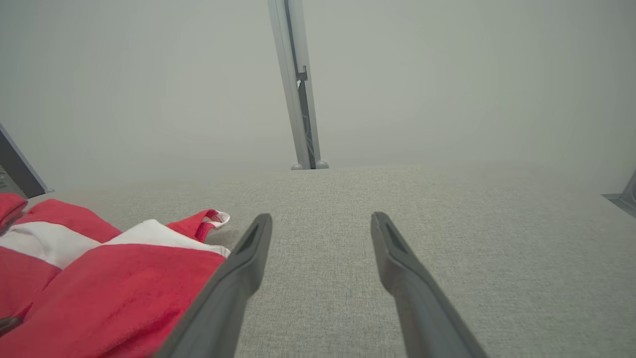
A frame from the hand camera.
The direct distance between the spot at pixel column 80, row 223 and the garment seen at column 99, row 288 works out to 0.11 m.
The 3D distance between the spot at pixel column 288, row 118 and the spot at pixel column 312, row 48 comes to 0.18 m.
Relative to the camera, the garment seen at column 99, row 288 sits at a depth of 0.16 m.
Of the spot at pixel column 483, row 158 and the spot at pixel column 312, row 48, the one sitting further away is the spot at pixel column 483, row 158.
